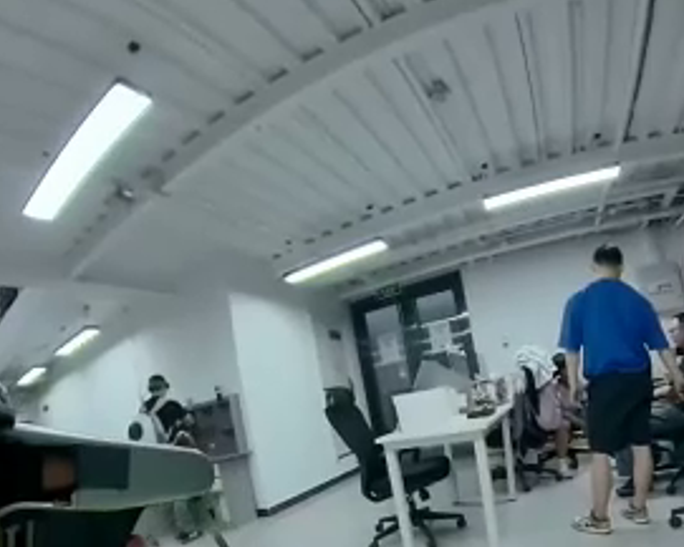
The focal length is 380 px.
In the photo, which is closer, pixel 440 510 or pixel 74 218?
pixel 440 510

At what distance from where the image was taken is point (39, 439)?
0.135m

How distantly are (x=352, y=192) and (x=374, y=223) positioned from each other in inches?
24.12

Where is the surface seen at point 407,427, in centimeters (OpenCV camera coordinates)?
(38.3, 88.4, 209.3)

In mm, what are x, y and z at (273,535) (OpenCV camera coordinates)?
(-675, 2264, 2845)

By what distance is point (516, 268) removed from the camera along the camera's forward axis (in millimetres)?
5274

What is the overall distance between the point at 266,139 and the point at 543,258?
13.140ft

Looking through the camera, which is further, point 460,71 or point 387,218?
point 387,218

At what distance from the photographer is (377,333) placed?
5673mm

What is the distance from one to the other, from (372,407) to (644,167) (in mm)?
4767

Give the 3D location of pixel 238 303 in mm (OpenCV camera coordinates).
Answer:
(-1175, 309, 4412)

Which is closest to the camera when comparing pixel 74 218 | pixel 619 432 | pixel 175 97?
pixel 619 432

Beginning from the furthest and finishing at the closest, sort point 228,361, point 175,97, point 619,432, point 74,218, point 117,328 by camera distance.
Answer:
point 117,328, point 228,361, point 74,218, point 175,97, point 619,432

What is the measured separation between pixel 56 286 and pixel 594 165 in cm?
553.4

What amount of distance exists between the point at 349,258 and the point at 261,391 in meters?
1.787

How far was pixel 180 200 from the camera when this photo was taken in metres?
3.468

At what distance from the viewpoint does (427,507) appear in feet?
8.355

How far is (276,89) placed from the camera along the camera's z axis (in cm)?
252.9

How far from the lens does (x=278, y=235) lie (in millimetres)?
4695

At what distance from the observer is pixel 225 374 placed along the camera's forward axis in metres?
4.043

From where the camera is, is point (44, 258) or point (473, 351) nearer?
point (44, 258)

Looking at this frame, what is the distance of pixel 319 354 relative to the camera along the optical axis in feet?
17.769

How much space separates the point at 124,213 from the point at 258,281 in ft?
6.515
